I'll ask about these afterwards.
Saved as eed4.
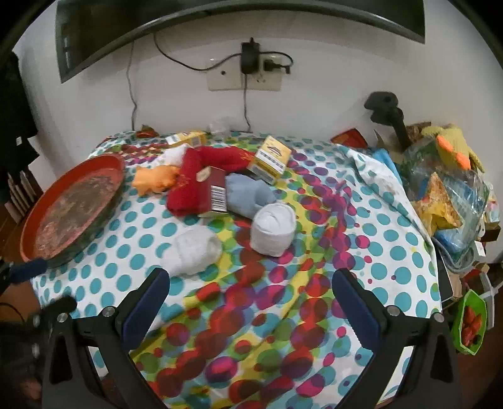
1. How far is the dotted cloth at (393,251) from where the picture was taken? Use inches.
The camera is 7.9 inches from the dotted cloth at (393,251).
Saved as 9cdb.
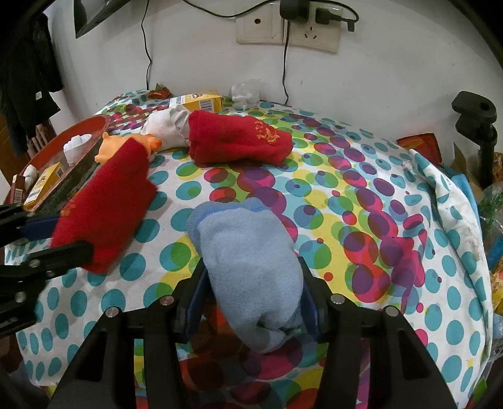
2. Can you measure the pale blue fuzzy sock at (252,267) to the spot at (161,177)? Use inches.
Around 5.9 inches.
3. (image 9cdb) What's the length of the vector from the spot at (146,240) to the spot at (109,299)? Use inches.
2.3 inches or so.
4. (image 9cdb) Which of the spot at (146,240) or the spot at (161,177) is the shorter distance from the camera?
It's the spot at (146,240).
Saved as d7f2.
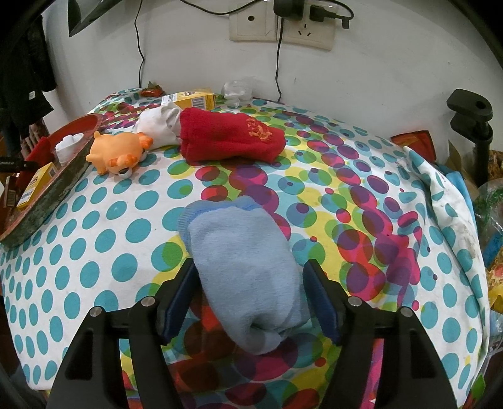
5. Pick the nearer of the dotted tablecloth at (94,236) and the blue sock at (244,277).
It looks like the blue sock is nearer.
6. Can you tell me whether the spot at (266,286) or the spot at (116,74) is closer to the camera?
The spot at (266,286) is the nearer one.
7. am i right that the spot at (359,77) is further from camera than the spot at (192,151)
yes
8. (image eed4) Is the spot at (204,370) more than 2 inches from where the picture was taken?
yes
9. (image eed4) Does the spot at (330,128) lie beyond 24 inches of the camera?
no
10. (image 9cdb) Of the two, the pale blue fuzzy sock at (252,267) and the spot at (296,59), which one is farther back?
The more distant is the spot at (296,59).
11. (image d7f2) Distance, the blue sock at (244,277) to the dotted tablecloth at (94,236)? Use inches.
The distance is about 5.9 inches.
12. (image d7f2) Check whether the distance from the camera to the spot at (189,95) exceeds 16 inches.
no
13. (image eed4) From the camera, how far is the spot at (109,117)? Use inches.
The camera is 18.6 inches from the spot at (109,117).
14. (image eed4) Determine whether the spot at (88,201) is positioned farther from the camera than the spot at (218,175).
yes
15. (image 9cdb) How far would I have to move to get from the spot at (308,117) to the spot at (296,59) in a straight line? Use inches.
About 4.0 inches.
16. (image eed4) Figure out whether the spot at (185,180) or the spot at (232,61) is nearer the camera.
That would be the spot at (185,180).
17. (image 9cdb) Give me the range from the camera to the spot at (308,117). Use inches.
It's about 10.6 inches away.
